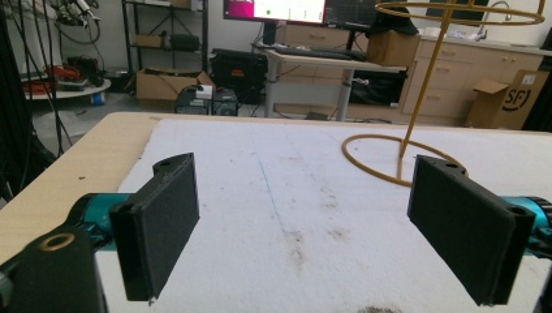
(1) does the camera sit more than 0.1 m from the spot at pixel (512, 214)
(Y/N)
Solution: N
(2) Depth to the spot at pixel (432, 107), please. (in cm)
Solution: 290.0 cm
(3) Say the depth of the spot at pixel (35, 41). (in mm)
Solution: 2077 mm
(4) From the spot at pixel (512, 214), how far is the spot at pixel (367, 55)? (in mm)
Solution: 1779 mm
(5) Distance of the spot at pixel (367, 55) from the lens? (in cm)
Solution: 166.3 cm
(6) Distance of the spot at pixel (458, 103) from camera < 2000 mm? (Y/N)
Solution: N
